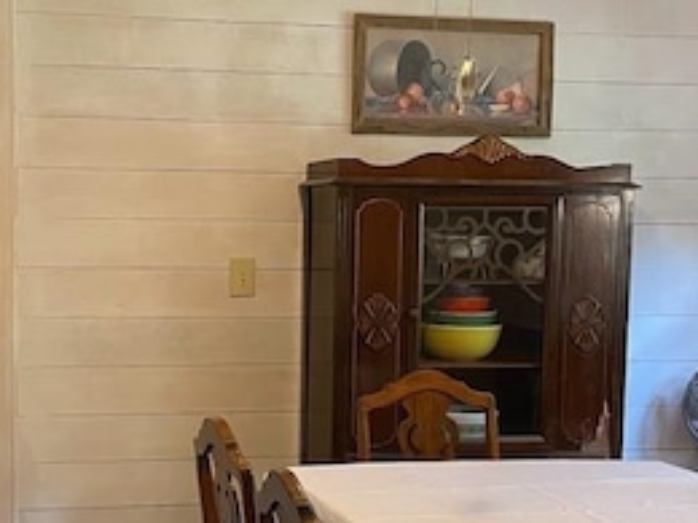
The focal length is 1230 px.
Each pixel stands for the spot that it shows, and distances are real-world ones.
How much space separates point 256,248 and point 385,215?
1.66ft

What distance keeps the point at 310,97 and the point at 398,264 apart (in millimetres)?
676

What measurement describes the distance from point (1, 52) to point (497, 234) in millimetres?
1574

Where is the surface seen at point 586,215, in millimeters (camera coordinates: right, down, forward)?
(692, -130, 3761)

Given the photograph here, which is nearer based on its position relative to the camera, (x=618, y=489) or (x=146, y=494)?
(x=618, y=489)

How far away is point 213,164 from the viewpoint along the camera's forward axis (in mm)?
3837

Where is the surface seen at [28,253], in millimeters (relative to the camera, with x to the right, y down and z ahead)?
(-973, -26, 3671)

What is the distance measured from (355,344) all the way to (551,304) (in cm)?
61

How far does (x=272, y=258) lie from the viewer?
389 centimetres

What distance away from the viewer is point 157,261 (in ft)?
12.4

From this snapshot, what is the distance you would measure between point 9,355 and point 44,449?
12.3 inches

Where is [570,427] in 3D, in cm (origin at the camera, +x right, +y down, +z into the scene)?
(65, 50, 374)

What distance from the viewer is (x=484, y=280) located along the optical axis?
147 inches

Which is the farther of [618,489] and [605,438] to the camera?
[605,438]

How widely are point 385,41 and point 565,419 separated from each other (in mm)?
1301

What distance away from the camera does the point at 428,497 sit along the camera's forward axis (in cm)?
251

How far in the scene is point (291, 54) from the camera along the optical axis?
3.90m

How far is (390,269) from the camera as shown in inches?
141

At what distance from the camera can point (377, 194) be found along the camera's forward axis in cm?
357

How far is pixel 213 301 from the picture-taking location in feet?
12.6

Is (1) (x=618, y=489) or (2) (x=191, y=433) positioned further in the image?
(2) (x=191, y=433)
